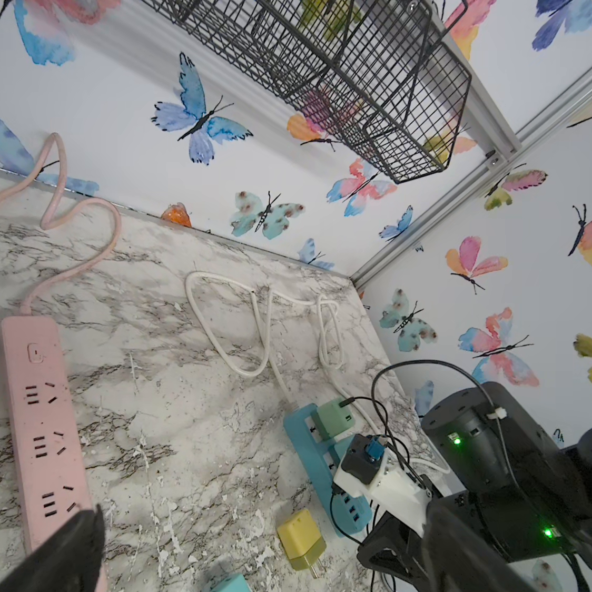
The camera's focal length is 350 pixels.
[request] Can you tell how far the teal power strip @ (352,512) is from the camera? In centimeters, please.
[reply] 45.3 cm
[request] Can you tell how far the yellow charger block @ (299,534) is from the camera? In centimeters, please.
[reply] 39.1 cm
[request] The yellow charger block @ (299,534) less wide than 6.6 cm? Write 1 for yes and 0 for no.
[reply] 1
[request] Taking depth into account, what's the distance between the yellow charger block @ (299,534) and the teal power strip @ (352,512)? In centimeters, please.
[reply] 9.8 cm
